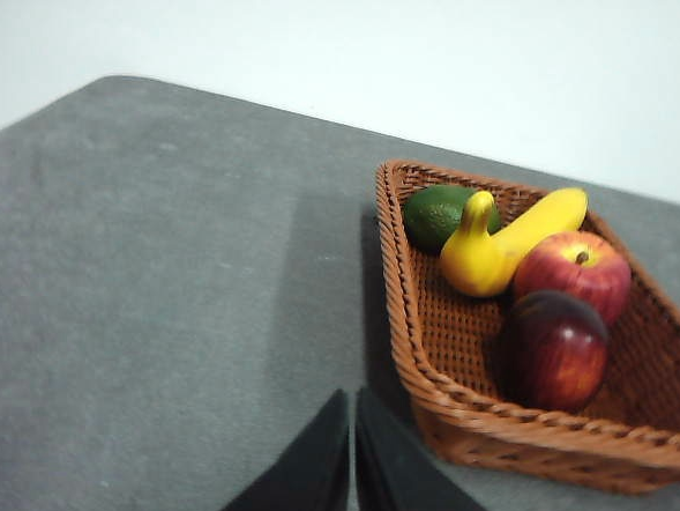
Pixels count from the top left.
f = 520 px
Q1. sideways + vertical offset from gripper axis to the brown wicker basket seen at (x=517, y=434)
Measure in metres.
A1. The in-plane displacement from the gripper axis to the brown wicker basket seen at (x=517, y=434) amounts to 0.068 m to the right and 0.068 m down.

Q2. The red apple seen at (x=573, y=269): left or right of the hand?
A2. That's right.

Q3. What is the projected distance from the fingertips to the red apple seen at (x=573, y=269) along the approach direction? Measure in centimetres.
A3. That'd be 20.3 cm.

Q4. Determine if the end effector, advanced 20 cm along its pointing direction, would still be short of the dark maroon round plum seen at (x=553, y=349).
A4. Nope.

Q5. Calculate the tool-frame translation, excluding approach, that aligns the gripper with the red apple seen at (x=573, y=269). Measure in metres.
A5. To line the gripper up with the red apple seen at (x=573, y=269) in its own frame, it should move 0.136 m to the right and 0.039 m down.

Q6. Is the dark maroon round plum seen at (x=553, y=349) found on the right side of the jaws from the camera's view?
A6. Yep.

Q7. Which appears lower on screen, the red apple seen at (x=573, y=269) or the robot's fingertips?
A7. The robot's fingertips are lower in the picture.

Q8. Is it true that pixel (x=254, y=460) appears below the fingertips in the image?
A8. Yep.

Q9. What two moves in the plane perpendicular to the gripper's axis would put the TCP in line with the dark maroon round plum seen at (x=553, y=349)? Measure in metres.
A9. It's 0.102 m to the right and 0.058 m down.

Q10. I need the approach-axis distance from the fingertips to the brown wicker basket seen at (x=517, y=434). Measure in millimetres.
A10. Around 79 mm to go.

